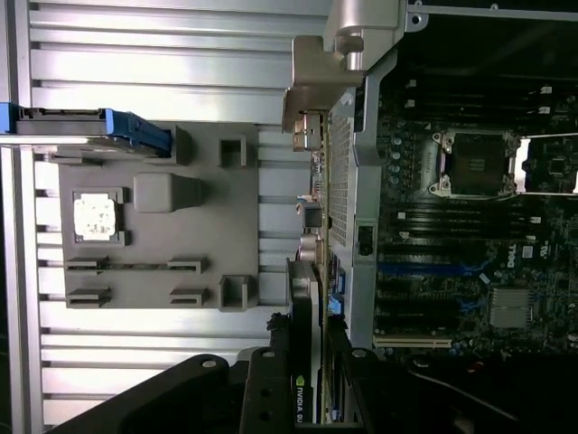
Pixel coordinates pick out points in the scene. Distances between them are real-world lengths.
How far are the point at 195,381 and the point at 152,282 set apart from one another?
338mm

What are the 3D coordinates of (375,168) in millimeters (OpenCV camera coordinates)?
(57, -35, 234)

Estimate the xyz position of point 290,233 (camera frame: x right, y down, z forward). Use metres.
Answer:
(0.003, 0.014, 0.407)

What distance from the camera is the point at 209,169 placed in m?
0.39

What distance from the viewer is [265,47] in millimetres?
386

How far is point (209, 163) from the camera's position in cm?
39.4

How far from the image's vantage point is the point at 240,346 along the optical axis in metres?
0.42

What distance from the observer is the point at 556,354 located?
41.1 cm

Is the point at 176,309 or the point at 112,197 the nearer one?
the point at 112,197

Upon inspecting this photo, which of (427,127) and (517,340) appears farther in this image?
(517,340)

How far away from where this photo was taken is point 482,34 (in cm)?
26.3

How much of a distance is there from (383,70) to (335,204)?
0.12 meters

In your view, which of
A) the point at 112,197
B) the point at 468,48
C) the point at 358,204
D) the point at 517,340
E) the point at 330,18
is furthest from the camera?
the point at 517,340

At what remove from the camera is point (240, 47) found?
0.39 metres

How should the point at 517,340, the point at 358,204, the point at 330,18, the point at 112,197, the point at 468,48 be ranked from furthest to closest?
1. the point at 517,340
2. the point at 112,197
3. the point at 468,48
4. the point at 330,18
5. the point at 358,204

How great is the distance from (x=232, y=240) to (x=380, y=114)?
0.21 metres

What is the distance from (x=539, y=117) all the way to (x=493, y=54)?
11.6cm

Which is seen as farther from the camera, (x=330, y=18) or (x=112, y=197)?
(x=112, y=197)

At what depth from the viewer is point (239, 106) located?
0.39m

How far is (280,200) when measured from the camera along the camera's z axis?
0.40m

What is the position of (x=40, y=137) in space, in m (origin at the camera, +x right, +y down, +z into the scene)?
(-0.172, -0.058, 0.243)

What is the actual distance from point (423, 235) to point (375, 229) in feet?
0.58

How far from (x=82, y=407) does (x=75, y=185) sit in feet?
0.87
